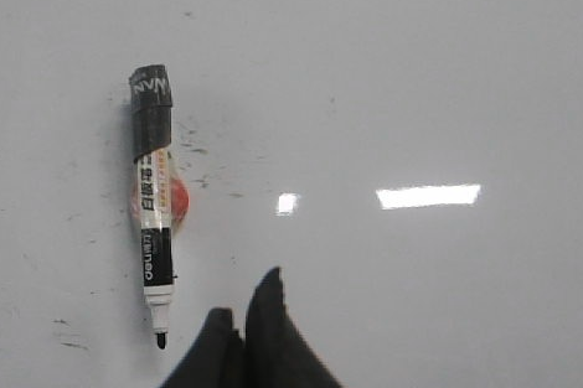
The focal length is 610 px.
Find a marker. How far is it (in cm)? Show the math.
Location: (151, 97)
Opposite edges: (149, 66), (162, 347)
Span in pixels = sqrt((162 - 149)**2 + (347 - 66)**2) = 281 px
Real span ~ 13.9 cm
Distance from the camera = focal length * real span / span in pixels = 610 * 13.9 / 281 = 30.2 cm
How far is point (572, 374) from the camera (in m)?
0.319
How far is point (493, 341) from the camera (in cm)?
32.0
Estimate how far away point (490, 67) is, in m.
0.333
